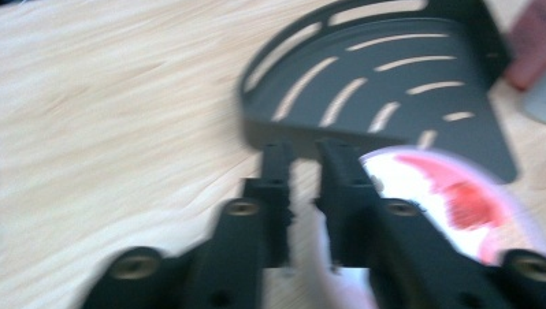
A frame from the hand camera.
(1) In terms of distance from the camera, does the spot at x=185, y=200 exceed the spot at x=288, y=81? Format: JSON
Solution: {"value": false}
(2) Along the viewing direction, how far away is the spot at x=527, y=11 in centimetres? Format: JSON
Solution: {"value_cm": 26.2}
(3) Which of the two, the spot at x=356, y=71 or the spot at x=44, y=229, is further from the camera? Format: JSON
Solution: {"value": "spot at x=356, y=71"}
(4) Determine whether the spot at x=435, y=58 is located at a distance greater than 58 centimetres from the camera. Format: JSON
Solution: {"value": false}
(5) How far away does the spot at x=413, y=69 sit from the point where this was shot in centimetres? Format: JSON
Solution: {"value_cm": 29.4}
